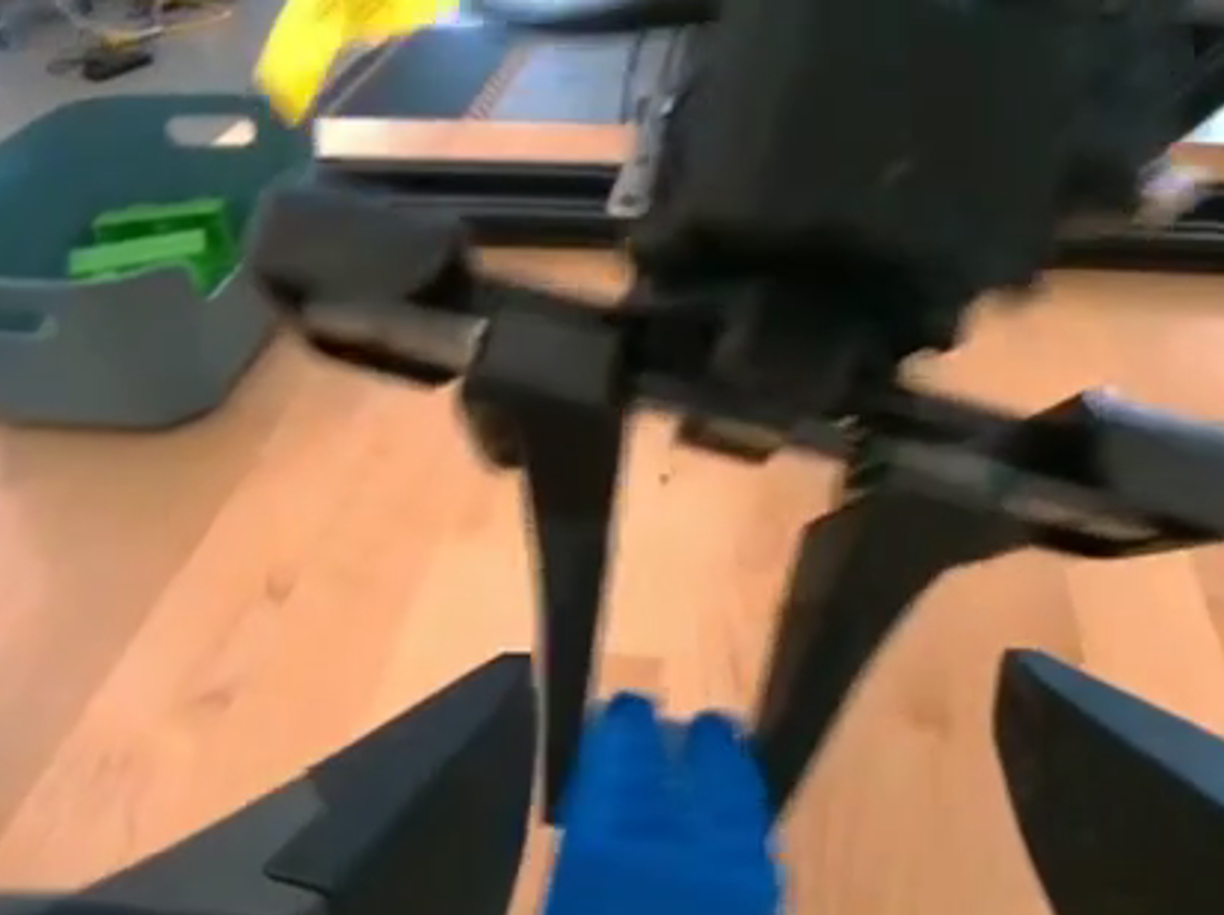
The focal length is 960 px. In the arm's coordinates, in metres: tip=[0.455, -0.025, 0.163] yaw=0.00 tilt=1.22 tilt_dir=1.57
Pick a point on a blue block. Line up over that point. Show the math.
Blue block: at (662, 889)
Where the gripper would land: (759, 867)
Error right in the image: about -0.013 m
Error up in the image: about -0.003 m
Image right, in the arm's axes = (cos(yaw), sin(yaw)) = (cos(0.00), sin(0.00)) = (1.000, 0.000)
Image up, in the arm's axes = (-sin(yaw), cos(yaw)) = (0.000, 1.000)
Move = error right * image right + error up * image up = -0.013 * (1.000, 0.000) + (-0.003) * (0.000, 1.000) = (-0.013, -0.003) m
New position = tip + move = (0.455, -0.025) + (-0.013, -0.003) = (0.442, -0.028) m
Length of the move = sqrt((-0.013)^2 + (-0.003)^2) = 0.013 m
Lined up before the move (within 0.02 m)? 0.013 < 0.02, so yes
